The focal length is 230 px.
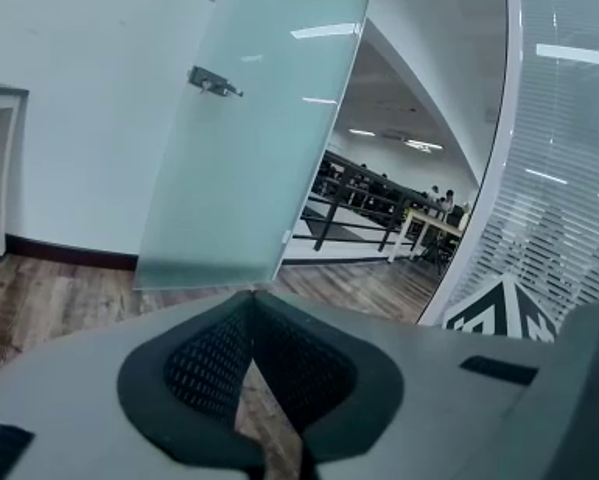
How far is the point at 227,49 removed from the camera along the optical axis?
821 millimetres

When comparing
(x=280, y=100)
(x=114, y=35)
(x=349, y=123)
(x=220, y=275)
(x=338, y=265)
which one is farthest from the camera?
(x=349, y=123)

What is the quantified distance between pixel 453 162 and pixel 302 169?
596.3 cm

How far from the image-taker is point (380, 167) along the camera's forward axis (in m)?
5.559

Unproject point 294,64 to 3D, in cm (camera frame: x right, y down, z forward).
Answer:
(1.1, -95.9, 107.8)

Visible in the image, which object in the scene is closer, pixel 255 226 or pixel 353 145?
pixel 255 226

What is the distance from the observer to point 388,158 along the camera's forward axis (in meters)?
5.494

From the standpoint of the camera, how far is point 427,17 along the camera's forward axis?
6.697ft

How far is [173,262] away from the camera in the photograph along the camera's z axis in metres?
1.154

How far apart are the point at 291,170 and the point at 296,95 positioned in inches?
18.01

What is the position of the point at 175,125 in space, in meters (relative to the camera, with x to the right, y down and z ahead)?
(-0.533, -0.482, 0.835)

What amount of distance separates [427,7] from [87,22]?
11.732ft

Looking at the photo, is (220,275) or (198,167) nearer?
(198,167)

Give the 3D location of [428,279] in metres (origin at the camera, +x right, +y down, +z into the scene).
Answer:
(2.021, 0.677, 3.699)

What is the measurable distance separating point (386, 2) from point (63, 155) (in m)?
2.930

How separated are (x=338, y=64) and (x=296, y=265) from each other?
1.726m

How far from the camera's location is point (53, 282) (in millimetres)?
762

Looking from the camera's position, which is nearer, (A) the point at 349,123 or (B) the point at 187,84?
(B) the point at 187,84

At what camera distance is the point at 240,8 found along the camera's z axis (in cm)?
75.0

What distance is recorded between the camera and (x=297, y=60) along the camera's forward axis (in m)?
1.076

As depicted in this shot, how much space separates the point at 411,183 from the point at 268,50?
5658 millimetres

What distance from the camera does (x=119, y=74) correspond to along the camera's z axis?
2.123ft

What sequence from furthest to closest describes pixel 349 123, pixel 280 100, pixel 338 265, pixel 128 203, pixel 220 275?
pixel 349 123, pixel 338 265, pixel 220 275, pixel 280 100, pixel 128 203
